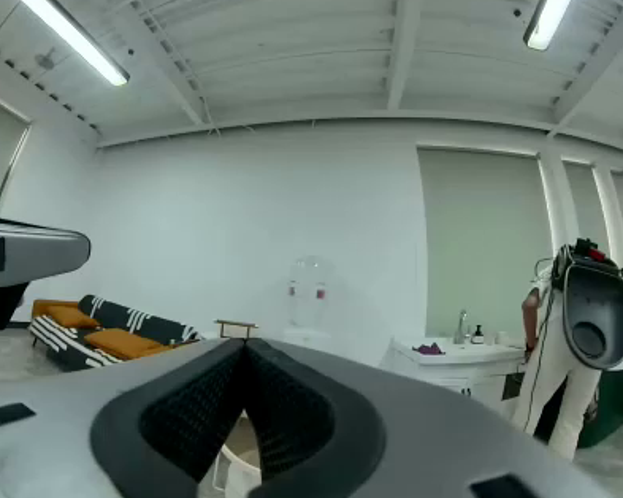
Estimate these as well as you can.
What's the straight distance from the point at (110, 237) over to the point at (140, 203)?
[A] 0.61 metres [B] 0.37 metres
A
What's the camera's distance to the point at (87, 319)?
[A] 1.66 metres [B] 3.66 metres [C] 2.47 metres
A
Camera distance of the point at (83, 306)?
[A] 0.66 metres [B] 1.95 metres [C] 1.14 metres [D] 0.39 metres
B
In this picture, how far from the camera is the point at (324, 42)?
[A] 1.50 metres [B] 0.79 metres
A
Estimate how far from the lens the point at (246, 265) is.
[A] 1.15 metres [B] 2.06 metres [C] 3.68 metres [D] 0.64 metres
B
Find the distance between the point at (140, 203) and the camera.
[A] 2.30 metres [B] 1.06 metres
A
